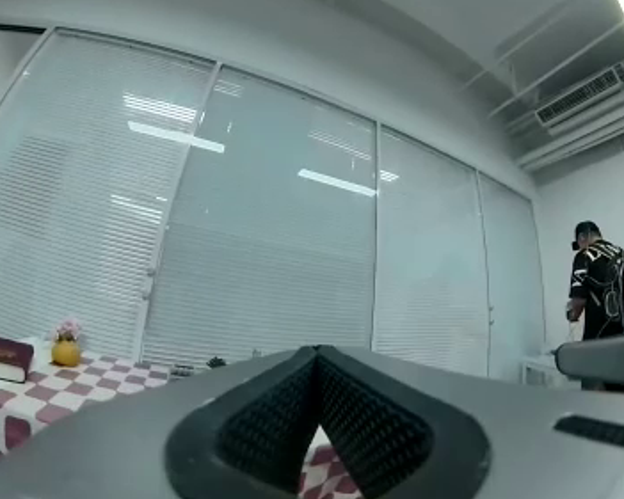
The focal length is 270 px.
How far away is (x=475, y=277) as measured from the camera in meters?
1.819

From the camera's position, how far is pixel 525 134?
2512 millimetres

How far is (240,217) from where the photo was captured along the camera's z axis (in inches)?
48.27

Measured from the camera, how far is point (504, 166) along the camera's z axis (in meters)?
2.301

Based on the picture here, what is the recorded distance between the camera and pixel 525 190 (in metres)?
2.424

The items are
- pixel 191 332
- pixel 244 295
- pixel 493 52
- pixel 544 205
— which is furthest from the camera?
pixel 544 205

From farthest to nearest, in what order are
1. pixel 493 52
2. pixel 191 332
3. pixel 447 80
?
pixel 447 80 → pixel 493 52 → pixel 191 332

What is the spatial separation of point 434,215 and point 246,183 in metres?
1.262

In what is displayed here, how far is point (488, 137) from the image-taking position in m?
2.269

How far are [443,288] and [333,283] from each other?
808 mm

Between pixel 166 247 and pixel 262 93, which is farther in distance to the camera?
pixel 262 93

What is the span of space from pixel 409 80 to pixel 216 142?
1.714 metres

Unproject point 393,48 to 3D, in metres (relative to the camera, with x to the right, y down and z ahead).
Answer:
(0.735, -1.748, 1.906)

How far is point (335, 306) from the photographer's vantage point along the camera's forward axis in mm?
1347

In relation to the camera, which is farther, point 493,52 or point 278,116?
point 493,52

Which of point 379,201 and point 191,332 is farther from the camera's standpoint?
point 379,201

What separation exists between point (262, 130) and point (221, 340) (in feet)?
3.475

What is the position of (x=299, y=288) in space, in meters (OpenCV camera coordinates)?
(-0.059, 0.189, 1.289)

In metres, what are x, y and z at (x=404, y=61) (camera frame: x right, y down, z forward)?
(0.824, -1.627, 1.923)

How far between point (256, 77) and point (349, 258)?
1.175m

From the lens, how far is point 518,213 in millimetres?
2287

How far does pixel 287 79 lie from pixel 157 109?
77.2 centimetres

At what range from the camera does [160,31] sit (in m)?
1.119
